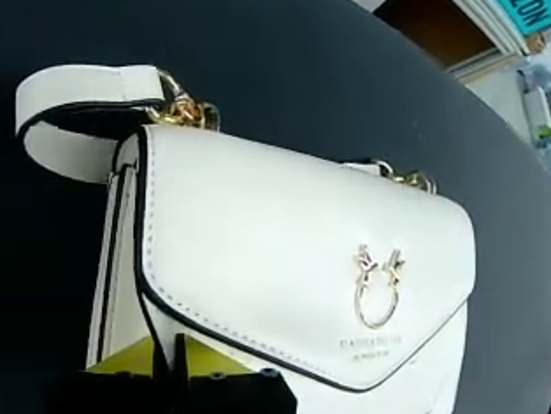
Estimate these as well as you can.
I'd like to know which is nearer the camera: the surface at [341, 230] or the surface at [241, 302].
(A) the surface at [241, 302]
(B) the surface at [341, 230]
A
I'd like to know which is nearer the camera: the surface at [448, 256] or the surface at [0, 93].
(A) the surface at [0, 93]
(B) the surface at [448, 256]
A
In this picture, how far from the camera is the surface at [37, 104]?
(A) 5.7 centimetres
(B) 11.5 centimetres
B
What's the range from the camera to the surface at [190, 181]?
(A) 6.3 centimetres
(B) 11.2 centimetres
B
Find the depth of the surface at [204, 246].
(A) 11.2 centimetres
(B) 6.4 centimetres
A
How far does the surface at [341, 230] sit from the surface at [204, 246]?
(A) 6.4 centimetres
(B) 4.3 centimetres
A
